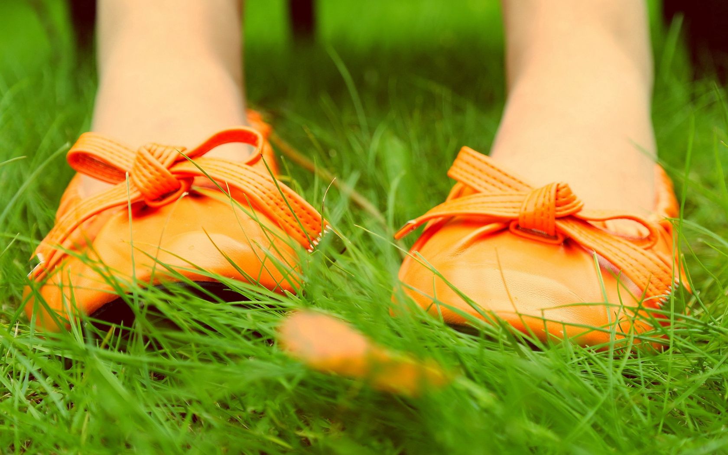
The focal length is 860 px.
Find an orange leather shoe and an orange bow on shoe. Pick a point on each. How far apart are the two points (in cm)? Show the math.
Orange leather shoe: pixel (170, 224), depth ≈ 26.5 cm
Orange bow on shoe: pixel (535, 254), depth ≈ 26.1 cm
Gap across the image ≈ 11.1 cm
Depth gap = 26.5 − 26.1 = 0.4 cm
Straight-line distance = √(gap across the image² + depth gap²) = √(11.1² + 0.4²) = 11.1 cm
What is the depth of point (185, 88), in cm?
31.6
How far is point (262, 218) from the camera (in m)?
0.27
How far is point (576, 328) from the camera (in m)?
0.24
